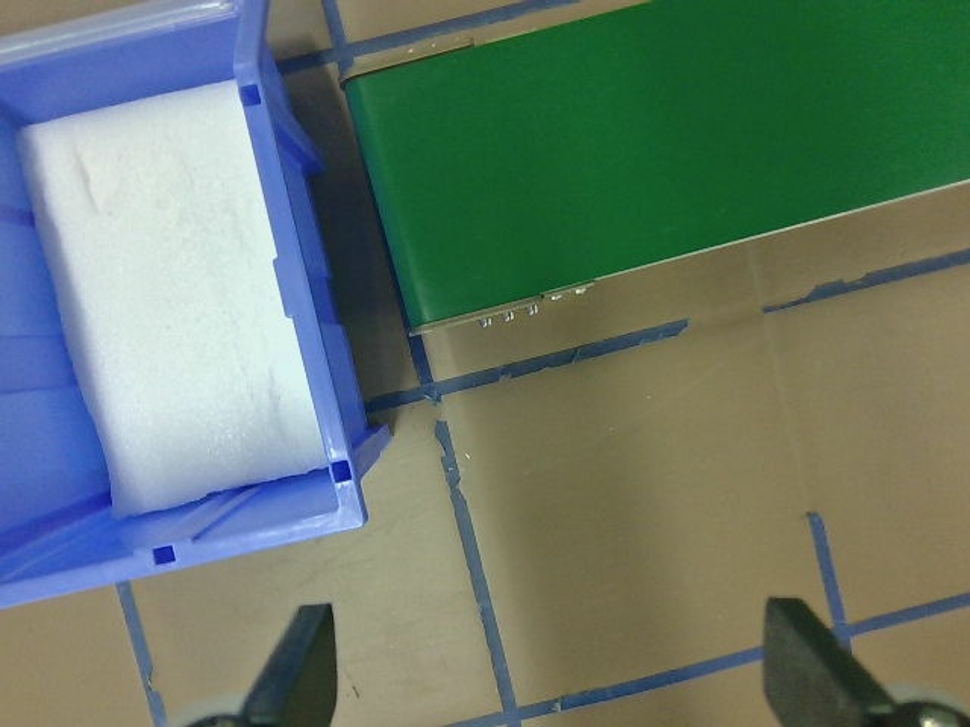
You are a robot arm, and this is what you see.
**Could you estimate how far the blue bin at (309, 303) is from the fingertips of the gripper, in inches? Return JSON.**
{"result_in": 9.2}

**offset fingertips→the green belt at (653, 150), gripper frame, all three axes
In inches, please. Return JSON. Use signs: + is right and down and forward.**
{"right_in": 3.4, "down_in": -6.2, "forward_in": 10.7}

